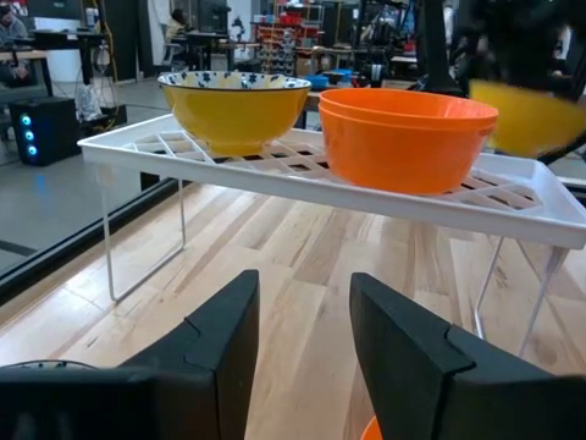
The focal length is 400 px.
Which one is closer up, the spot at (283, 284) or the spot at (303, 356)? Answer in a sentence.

Of the spot at (303, 356) and the spot at (283, 284), the one nearer the lens is the spot at (303, 356).

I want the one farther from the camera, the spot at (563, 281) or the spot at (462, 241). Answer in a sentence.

Seen from the camera, of the spot at (563, 281) and the spot at (462, 241) the further one is the spot at (462, 241).

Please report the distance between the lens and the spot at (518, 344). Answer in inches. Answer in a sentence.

The distance from the camera to the spot at (518, 344) is 14.1 inches.

